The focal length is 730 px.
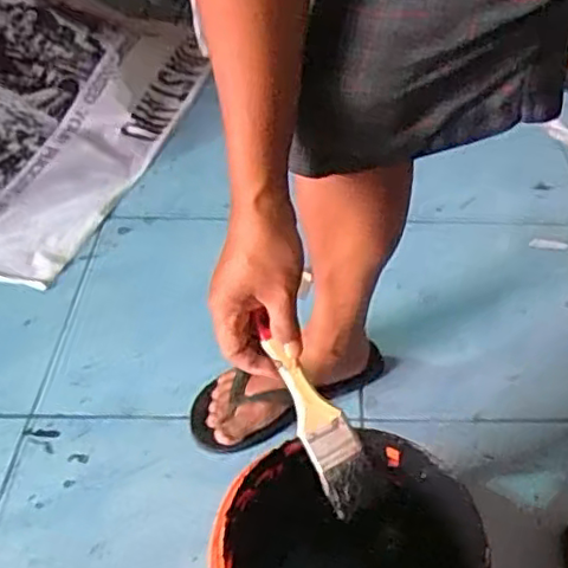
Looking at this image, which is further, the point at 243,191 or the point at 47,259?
the point at 47,259

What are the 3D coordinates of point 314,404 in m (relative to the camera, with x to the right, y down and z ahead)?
(0.023, 0.090, 0.549)

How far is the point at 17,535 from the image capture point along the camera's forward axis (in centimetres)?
77.5

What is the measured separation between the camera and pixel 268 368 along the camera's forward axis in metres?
0.548

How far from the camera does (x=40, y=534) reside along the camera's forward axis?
2.541 ft

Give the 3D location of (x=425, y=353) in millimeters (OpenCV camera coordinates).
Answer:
(191, 93, 973)

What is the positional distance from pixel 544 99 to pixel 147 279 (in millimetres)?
661

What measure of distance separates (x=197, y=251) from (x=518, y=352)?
19.00 inches

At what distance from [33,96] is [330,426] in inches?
38.67

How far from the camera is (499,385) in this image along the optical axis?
0.934m

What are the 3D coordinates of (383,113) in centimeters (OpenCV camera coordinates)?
(7.6, -12.9, 54.5)

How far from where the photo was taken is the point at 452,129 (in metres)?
0.554

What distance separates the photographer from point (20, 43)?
1.312 meters

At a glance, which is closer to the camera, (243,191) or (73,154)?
(243,191)

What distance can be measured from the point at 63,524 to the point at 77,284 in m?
0.378

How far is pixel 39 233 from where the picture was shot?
3.716 feet

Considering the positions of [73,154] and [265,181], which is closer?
[265,181]

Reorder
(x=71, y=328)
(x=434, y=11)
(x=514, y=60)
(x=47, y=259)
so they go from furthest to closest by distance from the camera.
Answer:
1. (x=47, y=259)
2. (x=71, y=328)
3. (x=514, y=60)
4. (x=434, y=11)

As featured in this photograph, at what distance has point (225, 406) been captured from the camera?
857 mm

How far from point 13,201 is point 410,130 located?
81.7 cm

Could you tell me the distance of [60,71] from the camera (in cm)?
132.2

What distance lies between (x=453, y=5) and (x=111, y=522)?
0.611 metres

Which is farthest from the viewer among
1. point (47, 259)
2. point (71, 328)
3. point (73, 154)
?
point (73, 154)
